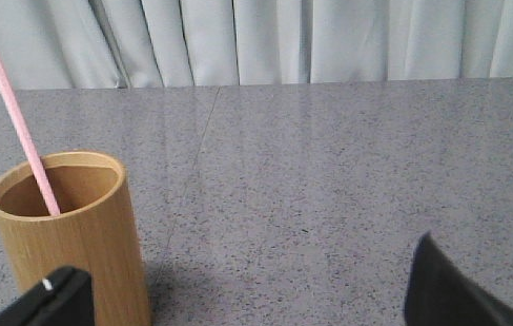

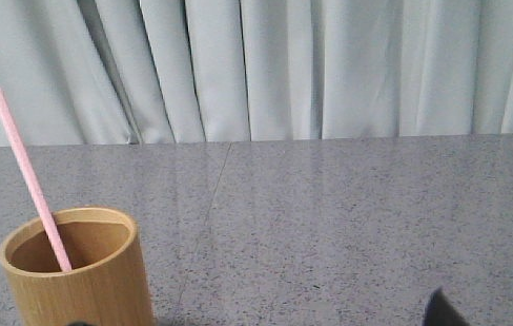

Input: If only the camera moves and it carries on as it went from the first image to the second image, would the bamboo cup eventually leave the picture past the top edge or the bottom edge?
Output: the bottom edge
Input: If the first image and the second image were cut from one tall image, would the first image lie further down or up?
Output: down
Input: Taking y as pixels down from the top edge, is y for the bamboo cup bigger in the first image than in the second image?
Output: no
